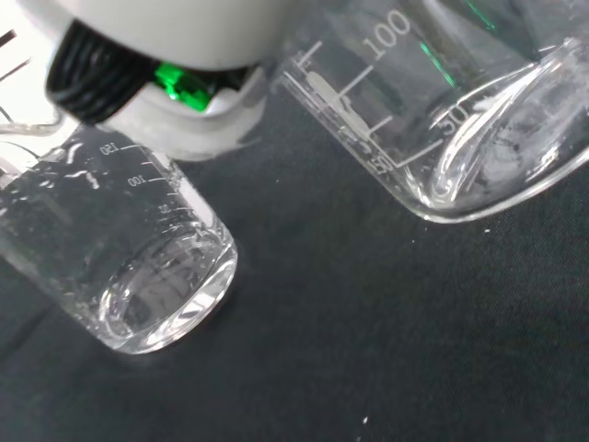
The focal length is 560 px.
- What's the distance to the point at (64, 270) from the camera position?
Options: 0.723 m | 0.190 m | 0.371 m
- 0.190 m
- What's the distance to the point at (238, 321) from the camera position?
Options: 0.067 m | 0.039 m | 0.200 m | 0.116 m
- 0.200 m
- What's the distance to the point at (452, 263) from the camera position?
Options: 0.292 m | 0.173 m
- 0.173 m
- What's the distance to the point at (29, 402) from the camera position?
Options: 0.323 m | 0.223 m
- 0.223 m
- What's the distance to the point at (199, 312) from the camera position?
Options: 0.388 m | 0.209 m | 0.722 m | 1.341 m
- 0.209 m
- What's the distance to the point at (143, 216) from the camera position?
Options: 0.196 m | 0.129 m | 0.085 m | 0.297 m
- 0.196 m
